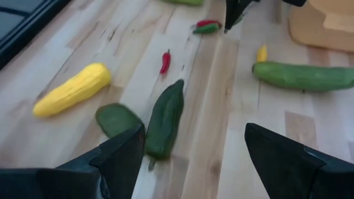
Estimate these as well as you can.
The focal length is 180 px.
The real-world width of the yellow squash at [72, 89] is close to 3.4 cm.
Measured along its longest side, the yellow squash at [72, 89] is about 11.9 cm.
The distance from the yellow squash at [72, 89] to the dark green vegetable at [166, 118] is 14.6 cm.
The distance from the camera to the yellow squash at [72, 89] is 26.1 cm.
